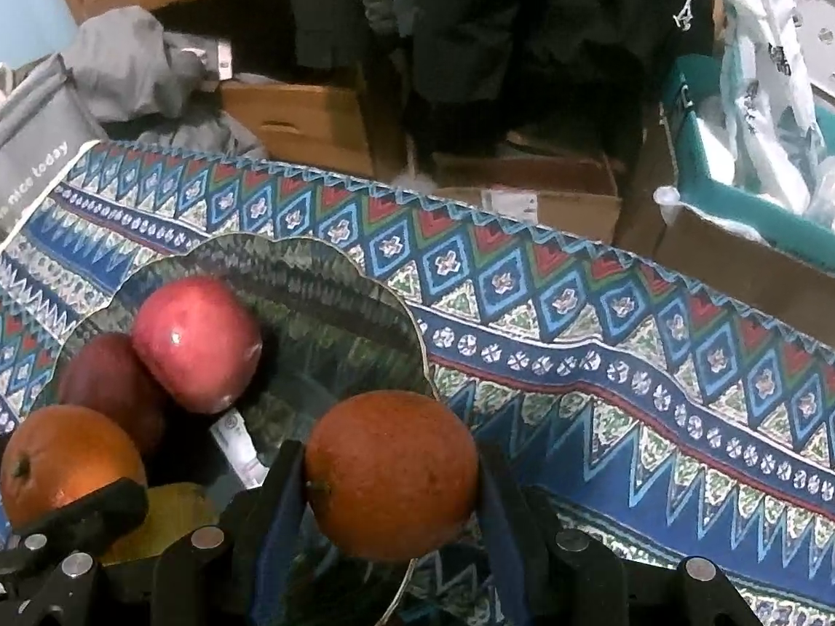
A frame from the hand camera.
Is the part of the teal bin at pixel [692, 79] lost if only the left half of the frame is kept? yes
Which way should the teal bin at pixel [692, 79] be pushed to move it toward the middle of the photo, left or right? left
